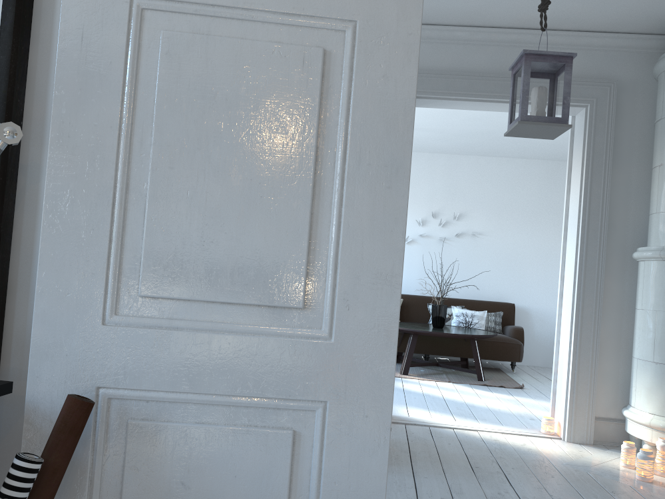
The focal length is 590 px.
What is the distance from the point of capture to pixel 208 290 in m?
1.09

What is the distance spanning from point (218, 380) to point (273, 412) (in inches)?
4.7

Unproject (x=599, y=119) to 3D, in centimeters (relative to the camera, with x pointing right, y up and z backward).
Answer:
(184, 90, -409)

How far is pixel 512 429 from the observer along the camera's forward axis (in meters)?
4.18

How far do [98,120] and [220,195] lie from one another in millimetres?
258

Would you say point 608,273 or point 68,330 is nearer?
point 68,330

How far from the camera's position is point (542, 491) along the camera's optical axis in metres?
2.95

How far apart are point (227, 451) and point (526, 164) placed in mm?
7716

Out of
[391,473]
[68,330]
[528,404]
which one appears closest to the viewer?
[68,330]

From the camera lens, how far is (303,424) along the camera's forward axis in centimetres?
110

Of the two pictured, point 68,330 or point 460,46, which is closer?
point 68,330

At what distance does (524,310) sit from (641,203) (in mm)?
4090

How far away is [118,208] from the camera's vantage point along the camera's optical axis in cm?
108

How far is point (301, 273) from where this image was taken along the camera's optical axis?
3.61 ft

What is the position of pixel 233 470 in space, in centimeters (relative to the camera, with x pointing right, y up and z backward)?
(-18, -40, -108)

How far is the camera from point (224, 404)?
42.7 inches

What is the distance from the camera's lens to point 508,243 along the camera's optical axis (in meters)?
8.05

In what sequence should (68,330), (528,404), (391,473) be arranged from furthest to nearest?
(528,404) > (391,473) > (68,330)

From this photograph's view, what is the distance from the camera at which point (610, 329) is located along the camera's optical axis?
4.06 metres

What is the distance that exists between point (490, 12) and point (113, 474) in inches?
148

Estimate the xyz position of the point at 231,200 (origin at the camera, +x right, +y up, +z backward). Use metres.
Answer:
(-0.19, 0.09, -1.10)

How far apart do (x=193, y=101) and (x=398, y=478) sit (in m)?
2.45

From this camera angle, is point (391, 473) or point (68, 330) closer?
point (68, 330)
